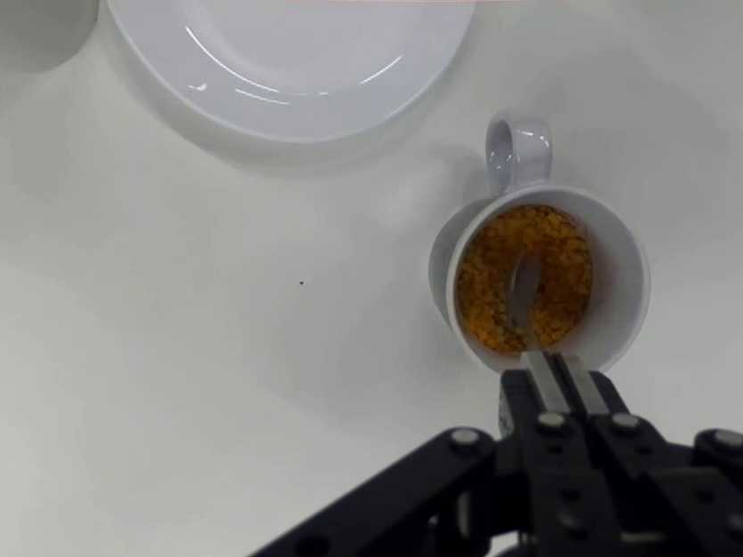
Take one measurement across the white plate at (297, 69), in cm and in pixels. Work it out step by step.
True span ≈ 15.0 cm
Opposite edges: (147, 71), (442, 71)
Span in pixels = 442 - 147 = 295 px
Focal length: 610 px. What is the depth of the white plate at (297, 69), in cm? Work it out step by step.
Distance = focal length · true span / span in pixels = 610 · 15.0 / 295 = 31.0 cm
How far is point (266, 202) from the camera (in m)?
0.336
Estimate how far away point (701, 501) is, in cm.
9.7
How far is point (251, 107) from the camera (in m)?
0.319
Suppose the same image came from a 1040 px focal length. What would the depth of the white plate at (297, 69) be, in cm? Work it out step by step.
Distance = focal length · true span / span in pixels = 1040 · 15.0 / 295 = 52.9 cm
